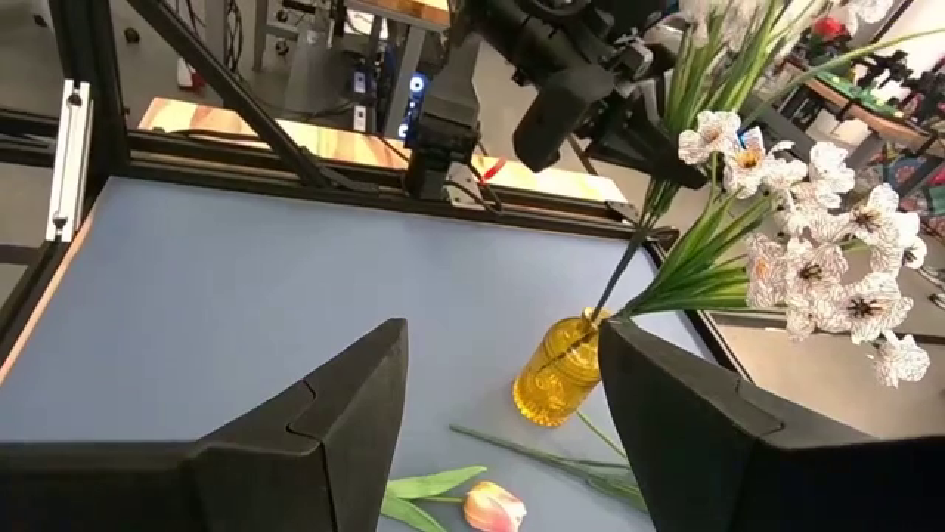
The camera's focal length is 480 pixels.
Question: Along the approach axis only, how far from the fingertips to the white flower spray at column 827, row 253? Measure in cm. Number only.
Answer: 12.5

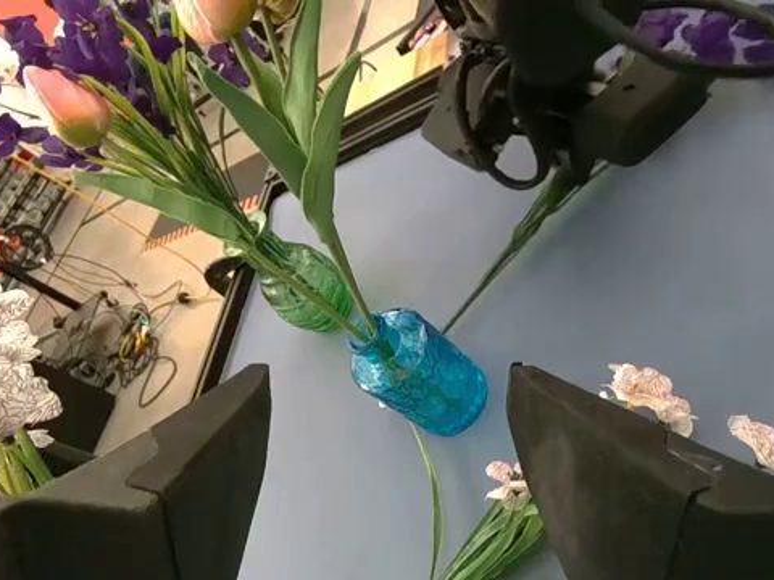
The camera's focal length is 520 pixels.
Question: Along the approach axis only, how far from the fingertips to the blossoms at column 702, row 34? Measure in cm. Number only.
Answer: 29.1

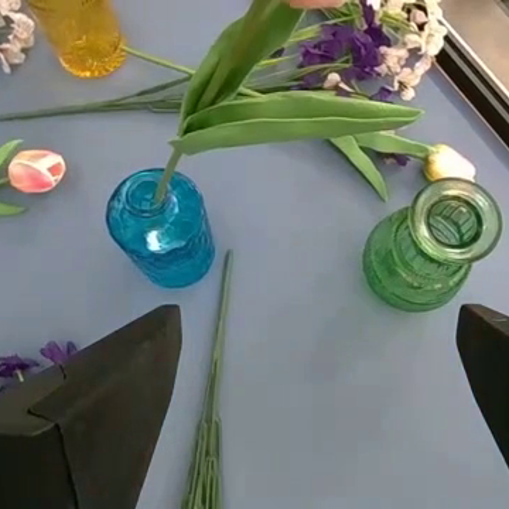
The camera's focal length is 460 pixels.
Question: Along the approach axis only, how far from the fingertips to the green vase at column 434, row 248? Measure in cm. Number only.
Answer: 13.6

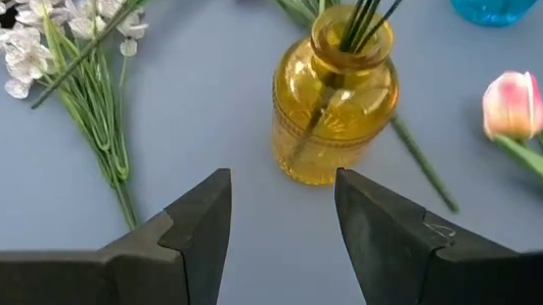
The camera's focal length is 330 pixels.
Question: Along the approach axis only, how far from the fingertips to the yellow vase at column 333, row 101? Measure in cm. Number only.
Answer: 5.0

